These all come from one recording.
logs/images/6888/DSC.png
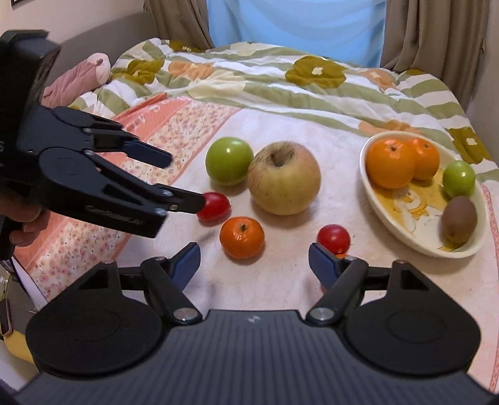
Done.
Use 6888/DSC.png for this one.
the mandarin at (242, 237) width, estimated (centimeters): 4.0
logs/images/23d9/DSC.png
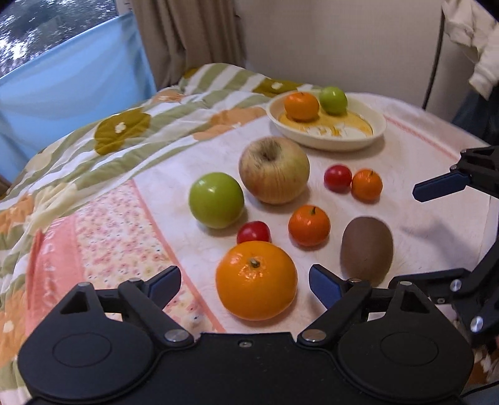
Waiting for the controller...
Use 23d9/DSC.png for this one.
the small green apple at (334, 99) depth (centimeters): 35.3
